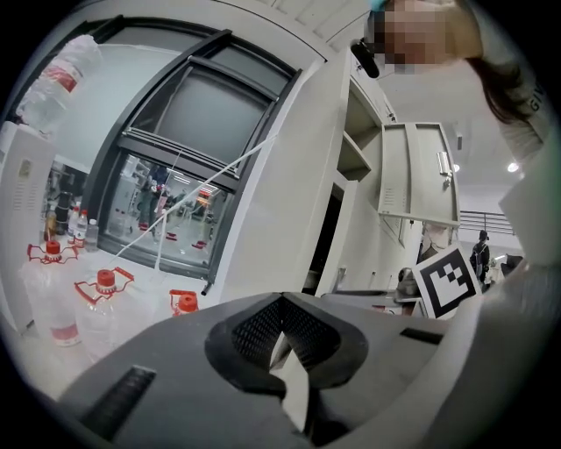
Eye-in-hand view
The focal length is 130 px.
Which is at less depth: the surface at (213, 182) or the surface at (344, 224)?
the surface at (344, 224)
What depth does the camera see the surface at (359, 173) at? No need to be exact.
48 cm
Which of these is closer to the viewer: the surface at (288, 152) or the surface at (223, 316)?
the surface at (223, 316)
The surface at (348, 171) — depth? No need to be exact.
53 cm
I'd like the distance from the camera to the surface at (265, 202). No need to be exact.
42 cm
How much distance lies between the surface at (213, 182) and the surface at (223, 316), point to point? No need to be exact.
89 cm
